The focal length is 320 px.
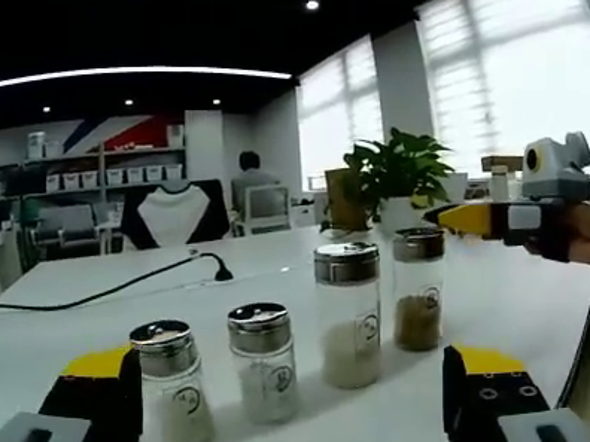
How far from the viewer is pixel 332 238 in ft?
3.552

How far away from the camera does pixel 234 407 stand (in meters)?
0.225

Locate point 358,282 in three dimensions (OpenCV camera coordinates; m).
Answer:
(0.049, 0.047, 0.234)

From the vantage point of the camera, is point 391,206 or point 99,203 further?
point 99,203

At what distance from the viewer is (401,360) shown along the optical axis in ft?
0.910

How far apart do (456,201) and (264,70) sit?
3314mm

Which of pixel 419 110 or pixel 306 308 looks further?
pixel 419 110

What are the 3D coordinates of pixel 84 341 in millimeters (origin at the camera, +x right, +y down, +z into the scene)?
(-278, 161, 324)

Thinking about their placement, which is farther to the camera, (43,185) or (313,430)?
(43,185)

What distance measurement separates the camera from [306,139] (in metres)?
4.406

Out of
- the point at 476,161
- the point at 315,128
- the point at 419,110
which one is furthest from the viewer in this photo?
the point at 315,128

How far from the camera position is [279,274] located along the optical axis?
0.658 meters

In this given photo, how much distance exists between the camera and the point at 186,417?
0.169m

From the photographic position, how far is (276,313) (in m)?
0.214

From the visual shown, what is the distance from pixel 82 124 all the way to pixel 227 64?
8.880 ft

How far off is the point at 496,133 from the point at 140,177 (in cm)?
474.1

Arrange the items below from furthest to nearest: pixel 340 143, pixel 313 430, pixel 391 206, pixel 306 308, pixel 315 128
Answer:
pixel 315 128, pixel 340 143, pixel 391 206, pixel 306 308, pixel 313 430

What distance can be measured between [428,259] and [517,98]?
2420 millimetres

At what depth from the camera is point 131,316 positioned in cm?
42.6

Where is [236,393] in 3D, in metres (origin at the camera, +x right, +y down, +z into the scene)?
(-0.052, 0.153, 0.245)

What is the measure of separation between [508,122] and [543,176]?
232.8 centimetres

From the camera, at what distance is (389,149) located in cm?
102.7

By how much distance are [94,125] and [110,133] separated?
35.1 centimetres
